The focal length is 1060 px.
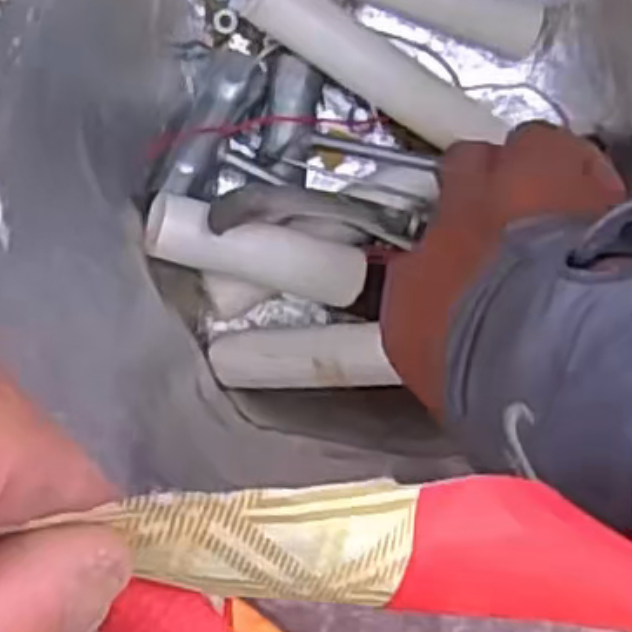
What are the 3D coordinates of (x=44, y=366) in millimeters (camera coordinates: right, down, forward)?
(-71, 13, 280)

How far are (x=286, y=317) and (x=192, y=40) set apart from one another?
0.123m

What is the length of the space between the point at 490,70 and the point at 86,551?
0.355 m

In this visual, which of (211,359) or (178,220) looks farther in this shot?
(211,359)

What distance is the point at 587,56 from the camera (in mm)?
434

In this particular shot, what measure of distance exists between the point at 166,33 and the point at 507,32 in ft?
0.458

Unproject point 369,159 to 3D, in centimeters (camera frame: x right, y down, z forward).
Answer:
(2.4, -6.8, 45.8)

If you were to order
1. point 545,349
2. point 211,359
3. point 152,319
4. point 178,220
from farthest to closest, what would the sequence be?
point 211,359 > point 178,220 > point 152,319 > point 545,349

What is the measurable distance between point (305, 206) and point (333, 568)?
26.9cm

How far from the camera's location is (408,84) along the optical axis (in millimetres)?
442

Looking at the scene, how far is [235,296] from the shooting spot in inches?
17.01

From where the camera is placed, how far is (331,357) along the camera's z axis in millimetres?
421

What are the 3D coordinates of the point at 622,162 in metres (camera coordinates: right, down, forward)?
(0.126, -0.063, 0.431)

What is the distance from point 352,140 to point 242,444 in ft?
0.548

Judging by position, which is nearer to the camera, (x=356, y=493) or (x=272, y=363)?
(x=356, y=493)

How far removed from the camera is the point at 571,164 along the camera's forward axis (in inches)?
12.66

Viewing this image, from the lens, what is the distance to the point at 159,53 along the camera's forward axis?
0.427 metres

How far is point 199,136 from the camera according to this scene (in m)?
0.419

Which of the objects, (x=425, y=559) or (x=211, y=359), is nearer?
(x=425, y=559)

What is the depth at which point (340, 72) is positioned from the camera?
17.16 inches

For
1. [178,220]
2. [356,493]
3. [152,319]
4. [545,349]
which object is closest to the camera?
[356,493]

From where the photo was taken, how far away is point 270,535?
164 mm
